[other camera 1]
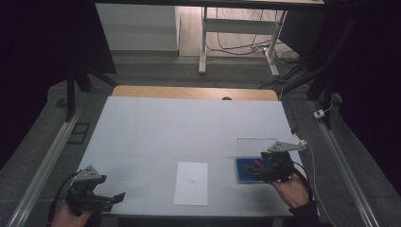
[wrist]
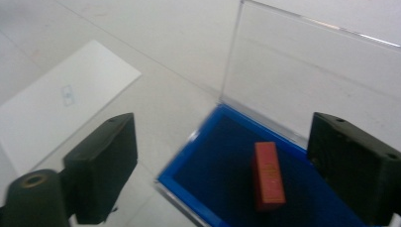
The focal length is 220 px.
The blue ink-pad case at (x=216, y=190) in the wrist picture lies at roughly 0.151 m from the camera.
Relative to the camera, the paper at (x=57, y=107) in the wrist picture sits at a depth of 0.234 m.
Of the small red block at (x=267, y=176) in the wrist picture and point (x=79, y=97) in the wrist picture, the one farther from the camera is point (x=79, y=97) in the wrist picture.
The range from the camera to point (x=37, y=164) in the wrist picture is 0.202 m.
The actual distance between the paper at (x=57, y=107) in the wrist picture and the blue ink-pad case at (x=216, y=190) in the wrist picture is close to 0.197 m.
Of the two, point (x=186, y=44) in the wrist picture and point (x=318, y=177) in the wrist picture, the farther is point (x=186, y=44) in the wrist picture.
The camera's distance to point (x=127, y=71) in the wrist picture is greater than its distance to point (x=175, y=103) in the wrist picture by 0.033 m.
